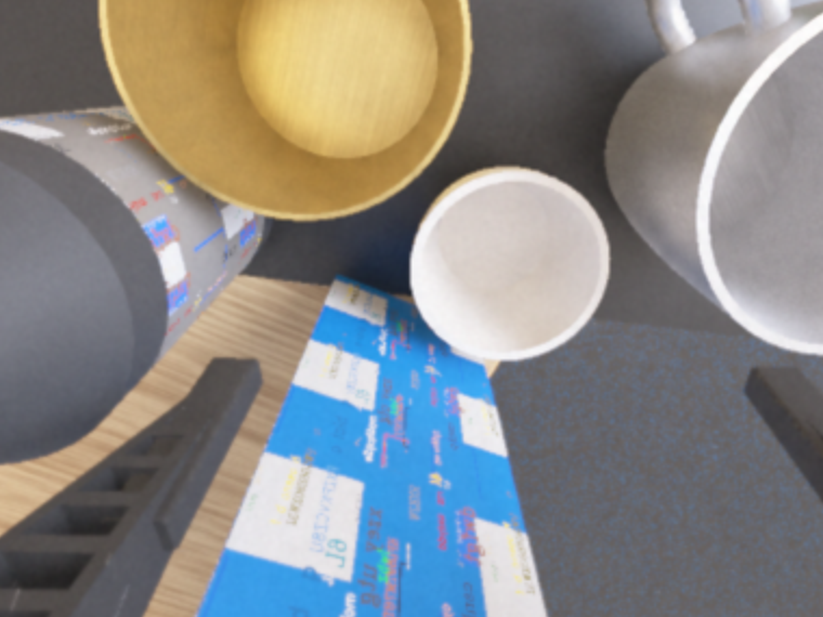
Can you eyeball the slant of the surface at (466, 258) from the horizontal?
0°

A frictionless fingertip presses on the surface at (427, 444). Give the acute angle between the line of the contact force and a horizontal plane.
0°

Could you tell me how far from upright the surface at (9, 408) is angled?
34°

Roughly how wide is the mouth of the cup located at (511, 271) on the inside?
5.9 cm

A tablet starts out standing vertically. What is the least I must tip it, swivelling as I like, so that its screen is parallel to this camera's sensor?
66°

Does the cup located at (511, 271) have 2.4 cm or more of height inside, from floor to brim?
yes

